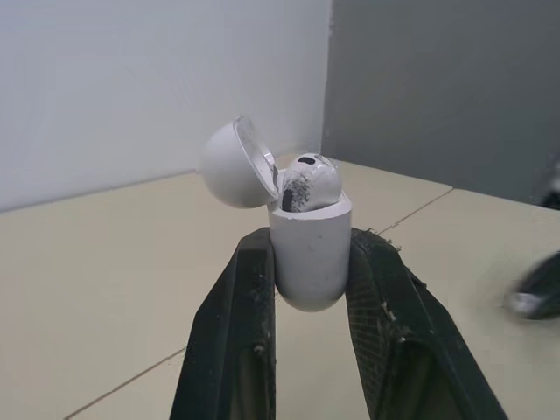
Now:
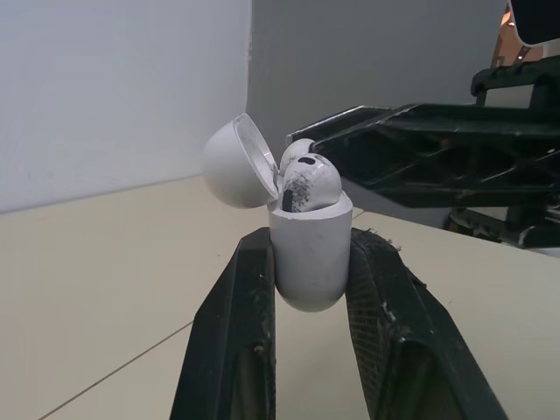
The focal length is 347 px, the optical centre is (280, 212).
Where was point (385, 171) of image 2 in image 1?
moved
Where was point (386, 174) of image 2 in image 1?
moved
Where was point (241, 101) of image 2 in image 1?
[321, 79]
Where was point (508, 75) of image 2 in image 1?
moved
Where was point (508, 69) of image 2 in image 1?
moved
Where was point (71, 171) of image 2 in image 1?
[169, 150]
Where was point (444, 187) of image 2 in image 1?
moved
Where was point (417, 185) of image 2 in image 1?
moved
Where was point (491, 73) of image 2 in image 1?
moved
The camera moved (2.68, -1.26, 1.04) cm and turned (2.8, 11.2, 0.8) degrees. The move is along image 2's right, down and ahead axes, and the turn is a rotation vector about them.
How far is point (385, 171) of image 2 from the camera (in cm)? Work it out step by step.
Match in image 1: it moved, so can't triangulate
Depth ≈ 9.0 cm
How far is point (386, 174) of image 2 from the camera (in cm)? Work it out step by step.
Match in image 1: it moved, so can't triangulate
Depth ≈ 9.0 cm
